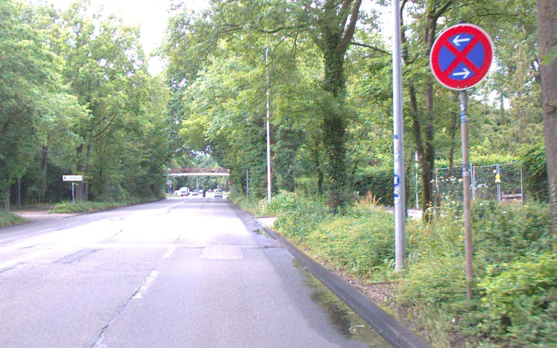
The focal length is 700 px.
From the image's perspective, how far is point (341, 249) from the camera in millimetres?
12701

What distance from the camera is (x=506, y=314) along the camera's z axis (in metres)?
6.24

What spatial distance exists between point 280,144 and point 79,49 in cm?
2741

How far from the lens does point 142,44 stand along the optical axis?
62.5 metres

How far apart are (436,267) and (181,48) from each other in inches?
477

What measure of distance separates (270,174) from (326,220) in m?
27.1

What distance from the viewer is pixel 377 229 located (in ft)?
42.0

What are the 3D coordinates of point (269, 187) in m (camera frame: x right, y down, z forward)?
(-0.53, 0.81, 42.81)

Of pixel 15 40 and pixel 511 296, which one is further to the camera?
pixel 15 40

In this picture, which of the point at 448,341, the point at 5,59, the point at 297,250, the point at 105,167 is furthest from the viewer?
the point at 105,167

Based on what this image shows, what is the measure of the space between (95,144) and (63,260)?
5528 centimetres

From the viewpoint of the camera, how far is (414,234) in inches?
442

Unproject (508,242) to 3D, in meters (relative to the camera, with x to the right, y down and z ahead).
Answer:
(2.58, 0.74, 8.03)

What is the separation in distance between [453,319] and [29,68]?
26.3 metres

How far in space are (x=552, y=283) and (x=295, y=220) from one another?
50.1ft

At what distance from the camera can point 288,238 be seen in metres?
20.1

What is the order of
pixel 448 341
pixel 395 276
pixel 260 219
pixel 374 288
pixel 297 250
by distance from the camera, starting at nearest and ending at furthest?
pixel 448 341, pixel 395 276, pixel 374 288, pixel 297 250, pixel 260 219

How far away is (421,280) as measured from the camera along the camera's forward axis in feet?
26.7

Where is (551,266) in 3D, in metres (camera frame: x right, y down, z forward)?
(2.31, 0.74, 6.09)

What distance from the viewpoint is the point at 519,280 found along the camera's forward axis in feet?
20.2

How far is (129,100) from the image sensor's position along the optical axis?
192 ft

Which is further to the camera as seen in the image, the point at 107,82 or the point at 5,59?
the point at 107,82
